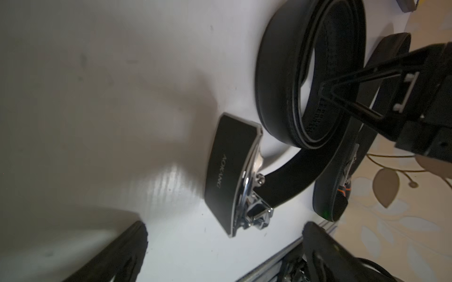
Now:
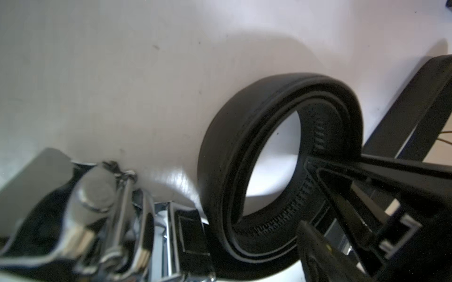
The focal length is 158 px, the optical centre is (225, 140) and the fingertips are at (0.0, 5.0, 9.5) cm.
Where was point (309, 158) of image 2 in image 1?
[322, 84]
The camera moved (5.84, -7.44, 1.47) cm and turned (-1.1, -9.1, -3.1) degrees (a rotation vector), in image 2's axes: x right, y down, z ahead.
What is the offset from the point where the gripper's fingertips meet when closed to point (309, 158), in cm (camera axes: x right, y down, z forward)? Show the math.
Match in image 1: (322, 84)
Lens distortion: small
Corrected for the turn = (322, 84) rotated by (1.1, 9.1, 3.1) degrees = (365, 80)
Shift in y = 80 - 158 = -78 px
Pixels from centre = 80 - 140 = -60 px
Depth = (focal length * move down - pixels from centre * move ahead) / shift = (158 * (-7.44) - (-60) * 1.47) / (-78) = (-1175.52 - (-88.2)) / (-78) = -1087.32 / (-78) = 13.9 cm
Right of the camera = (x - centre x) * depth / focal length = (309 - 225) * 13.9 / 158 = 7.4 cm
Down from the camera = (y - centre y) * depth / focal length = (158 - 140) * 13.9 / 158 = 1.6 cm
From the fingertips = (right, down, depth) - fingertips = (7.4, 1.6, 13.9) - (0.0, 5.0, 9.5) = (7.4, -3.4, 4.4) cm
Between the fingers? no
